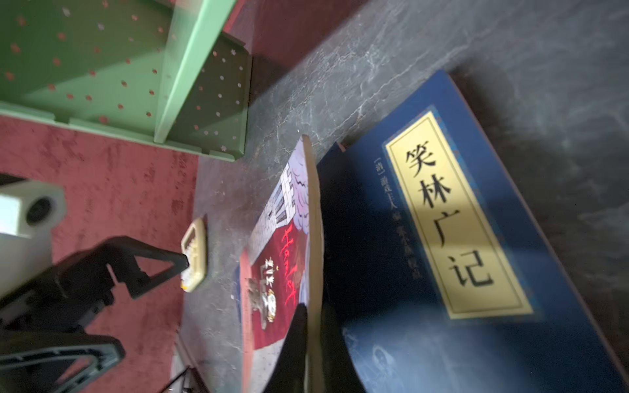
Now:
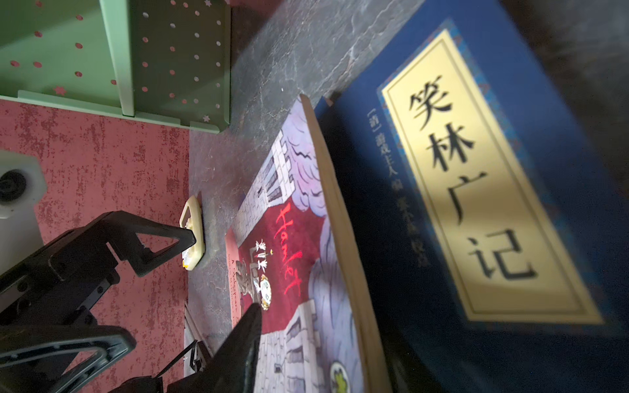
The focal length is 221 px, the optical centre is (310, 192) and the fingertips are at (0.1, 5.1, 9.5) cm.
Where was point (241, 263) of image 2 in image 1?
[253, 280]
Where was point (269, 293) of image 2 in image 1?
[274, 306]
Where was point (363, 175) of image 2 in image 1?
[370, 207]
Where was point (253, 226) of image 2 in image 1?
[264, 245]
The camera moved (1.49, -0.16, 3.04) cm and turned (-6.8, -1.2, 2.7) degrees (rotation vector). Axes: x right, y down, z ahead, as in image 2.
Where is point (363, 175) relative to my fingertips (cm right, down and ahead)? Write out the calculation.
Same point in image 1: (370, 207)
Lens distortion: small
Without the rotation = (370, 207) rotated by (6.8, 1.2, -2.7) degrees = (375, 178)
Disparity in x = 375 - 363 = 12 px
Pixels from centre = 375 - 310 = 65 px
Depth = (focal length * move right - pixels from centre * move ahead) / disparity = (221 * 1.49 - 65 * 3.04) / 12 = (329.29 - 197.6) / 12 = 131.69 / 12 = 11.0 cm
Right of the camera = (x - centre x) * depth / focal length = (363 - 310) * 11.0 / 221 = 2.6 cm
Down from the camera = (y - centre y) * depth / focal length = (175 - 192) * 11.0 / 221 = -0.8 cm
From the fingertips = (right, down, depth) - fingertips = (2.6, -0.8, 11.0) - (0.1, 5.1, 9.5) = (2.5, -5.9, 1.5) cm
Would the fingertips close on that exact spot? no
